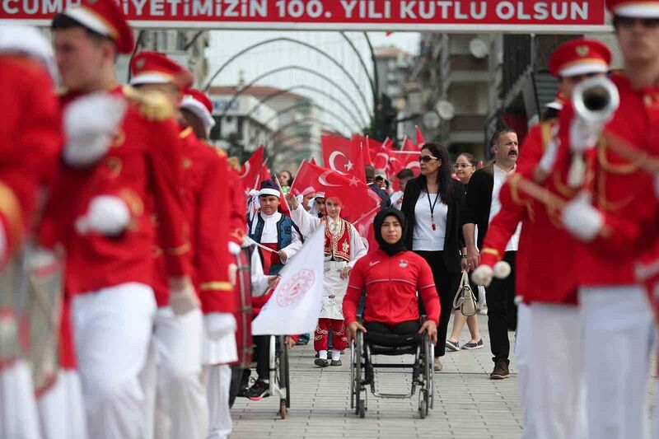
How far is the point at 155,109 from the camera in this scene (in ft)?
18.1

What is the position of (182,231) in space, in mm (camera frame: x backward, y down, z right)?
(-5836, 53, -634)

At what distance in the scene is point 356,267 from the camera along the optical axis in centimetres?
1016

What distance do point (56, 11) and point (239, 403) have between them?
5491mm

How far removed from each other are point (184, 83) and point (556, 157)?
2.02m

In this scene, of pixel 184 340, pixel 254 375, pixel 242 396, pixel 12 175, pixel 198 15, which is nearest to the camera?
pixel 12 175

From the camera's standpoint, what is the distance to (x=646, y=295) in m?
5.22

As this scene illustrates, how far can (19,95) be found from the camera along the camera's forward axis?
4.30m

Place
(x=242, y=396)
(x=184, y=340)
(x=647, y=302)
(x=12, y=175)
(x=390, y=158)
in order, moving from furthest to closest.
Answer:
(x=390, y=158)
(x=242, y=396)
(x=184, y=340)
(x=647, y=302)
(x=12, y=175)

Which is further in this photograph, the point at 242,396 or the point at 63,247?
the point at 242,396

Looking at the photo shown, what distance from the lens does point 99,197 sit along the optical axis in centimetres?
501

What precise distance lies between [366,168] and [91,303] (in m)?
12.8

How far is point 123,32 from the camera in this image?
564 centimetres

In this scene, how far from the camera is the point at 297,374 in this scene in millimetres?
12570

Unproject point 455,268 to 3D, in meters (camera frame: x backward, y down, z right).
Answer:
(-12.34, 0.45, 1.14)

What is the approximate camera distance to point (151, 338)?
6387mm

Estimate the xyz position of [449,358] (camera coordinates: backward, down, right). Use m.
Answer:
(-13.73, 1.41, 1.22)

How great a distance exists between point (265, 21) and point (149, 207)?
893 centimetres

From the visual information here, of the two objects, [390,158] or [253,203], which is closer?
[253,203]

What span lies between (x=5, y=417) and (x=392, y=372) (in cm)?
819

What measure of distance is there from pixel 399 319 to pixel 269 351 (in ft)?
3.19

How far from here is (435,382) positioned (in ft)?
38.4

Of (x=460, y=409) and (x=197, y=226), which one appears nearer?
(x=197, y=226)
